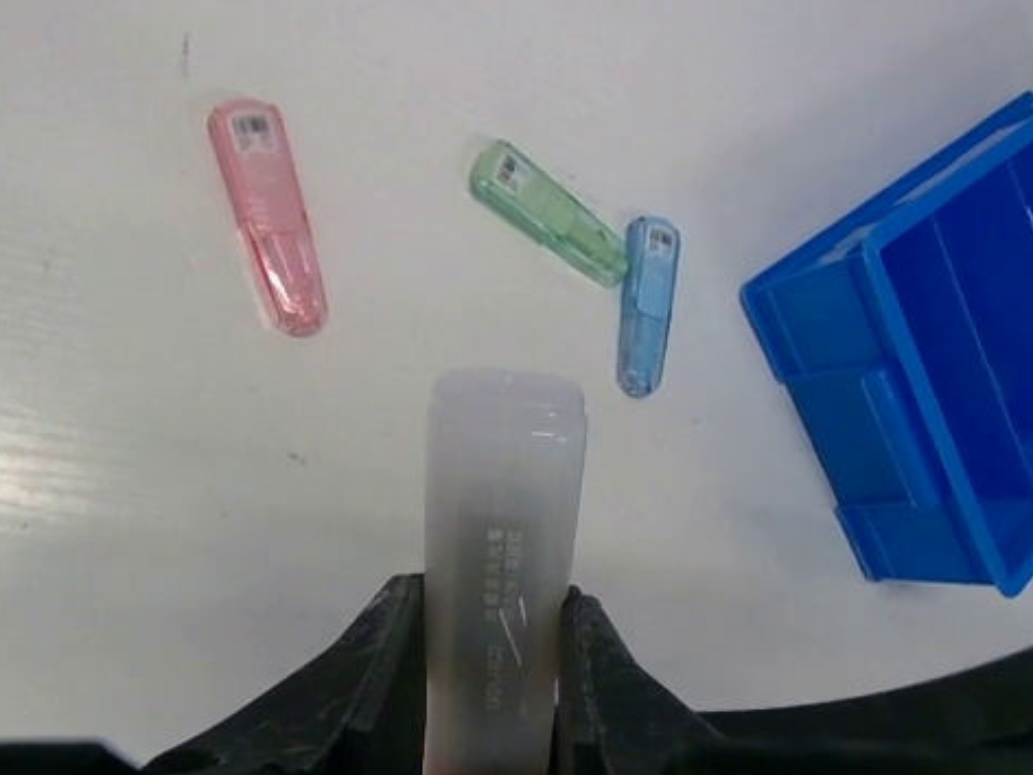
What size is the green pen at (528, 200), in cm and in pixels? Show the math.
True size ~ 8.4 cm
Edge pixels: (477, 158), (621, 277)
Size in the image = sqrt((621 - 477)**2 + (277 - 158)**2) = 187 px
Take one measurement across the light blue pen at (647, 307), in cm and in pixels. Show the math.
True size ~ 8.6 cm
Edge pixels: (640, 397), (655, 216)
Size in the image = sqrt((655 - 640)**2 + (397 - 216)**2) = 182 px
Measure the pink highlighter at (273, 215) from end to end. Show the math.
True size ~ 8.7 cm
Edge pixels: (237, 101), (312, 334)
Size in the image = sqrt((312 - 237)**2 + (334 - 101)**2) = 245 px
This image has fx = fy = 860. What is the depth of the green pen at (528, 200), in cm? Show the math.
Distance = focal length * true size / size in the image = 860 * 8.4 / 187 = 38.6 cm
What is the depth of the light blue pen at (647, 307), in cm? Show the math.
Distance = focal length * true size / size in the image = 860 * 8.6 / 182 = 40.6 cm
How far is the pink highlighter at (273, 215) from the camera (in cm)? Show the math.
Distance = focal length * true size / size in the image = 860 * 8.7 / 245 = 30.5 cm
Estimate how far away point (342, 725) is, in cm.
8.6
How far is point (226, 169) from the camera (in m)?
0.311
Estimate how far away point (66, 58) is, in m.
0.291
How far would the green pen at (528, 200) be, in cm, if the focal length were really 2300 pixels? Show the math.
Distance = focal length * true size / size in the image = 2300 * 8.4 / 187 = 103.3 cm
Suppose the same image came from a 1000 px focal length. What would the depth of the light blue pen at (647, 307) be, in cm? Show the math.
Distance = focal length * true size / size in the image = 1000 * 8.6 / 182 = 47.3 cm
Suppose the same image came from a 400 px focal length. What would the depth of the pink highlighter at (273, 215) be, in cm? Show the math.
Distance = focal length * true size / size in the image = 400 * 8.7 / 245 = 14.2 cm
